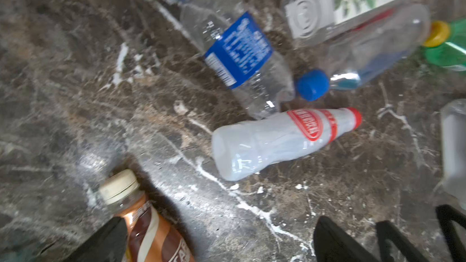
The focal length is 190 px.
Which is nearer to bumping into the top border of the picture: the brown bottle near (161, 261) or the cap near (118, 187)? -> The cap.
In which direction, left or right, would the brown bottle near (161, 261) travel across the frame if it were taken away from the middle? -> Left.
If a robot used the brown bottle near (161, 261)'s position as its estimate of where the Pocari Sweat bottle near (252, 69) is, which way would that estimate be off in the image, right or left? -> Left.
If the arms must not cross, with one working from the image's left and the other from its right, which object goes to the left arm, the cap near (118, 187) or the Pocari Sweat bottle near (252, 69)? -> The cap.
